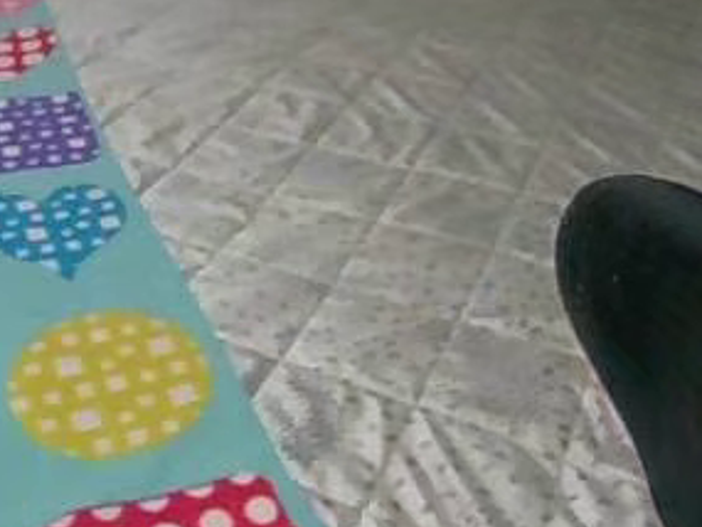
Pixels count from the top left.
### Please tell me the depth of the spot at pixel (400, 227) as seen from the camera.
~83.5 centimeters.

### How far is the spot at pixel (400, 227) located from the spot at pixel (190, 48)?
~37.7 centimeters.

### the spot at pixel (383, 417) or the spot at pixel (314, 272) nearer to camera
The spot at pixel (383, 417).

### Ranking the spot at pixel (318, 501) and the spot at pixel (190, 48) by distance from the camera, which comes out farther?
The spot at pixel (190, 48).

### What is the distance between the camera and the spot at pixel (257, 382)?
~66.9 centimeters.

